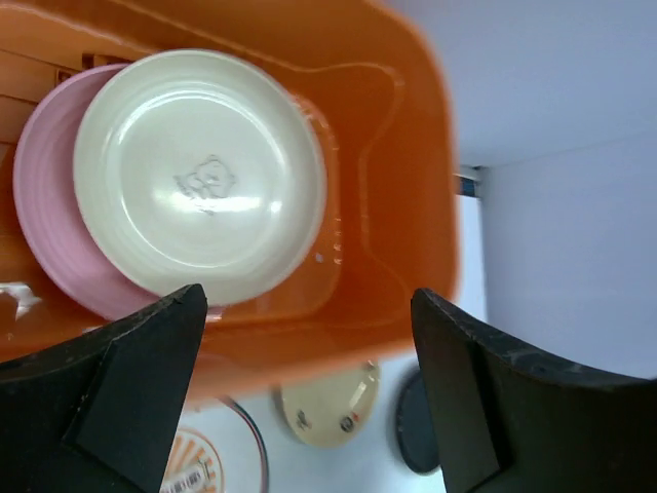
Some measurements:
Ranking the spot at <556, 172> and the spot at <498, 104> by distance from the camera, which comes out farther? Answer: The spot at <556, 172>.
Locate a pink plate with one point. If it isn't there, say absent. Answer: <40, 217>
Which is nearer to us in this shot, the spot at <453, 329> or the cream plate at <199, 175>? If it isn't there, say absent. Answer: I'd say the spot at <453, 329>.
